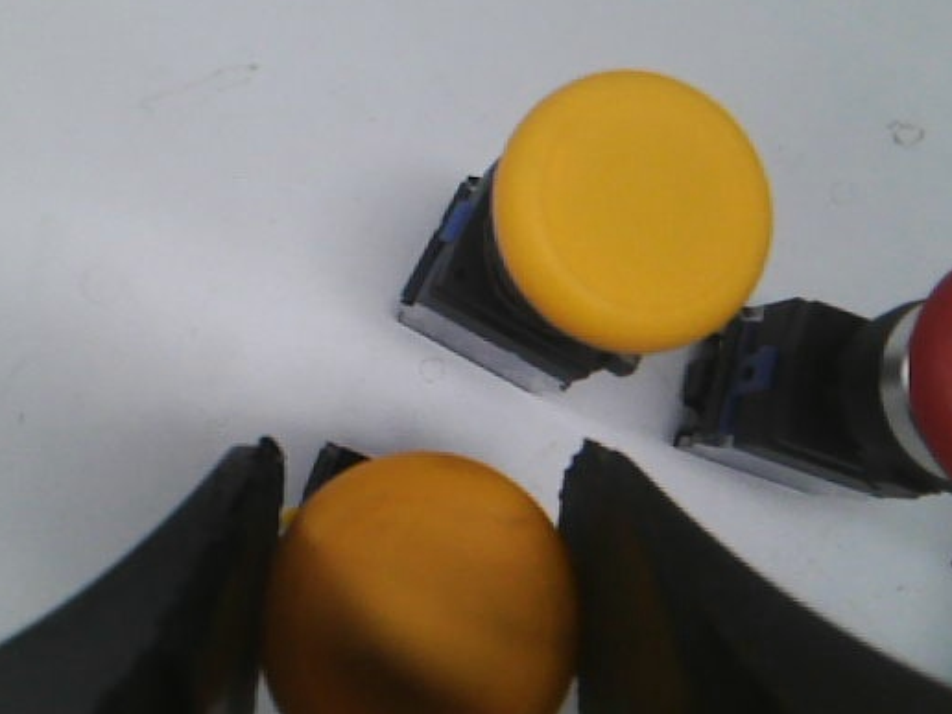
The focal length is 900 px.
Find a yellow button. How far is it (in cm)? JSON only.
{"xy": [631, 187], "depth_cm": 12.0}
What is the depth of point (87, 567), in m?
0.168
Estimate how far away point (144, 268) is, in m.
0.180
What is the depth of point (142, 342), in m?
0.177
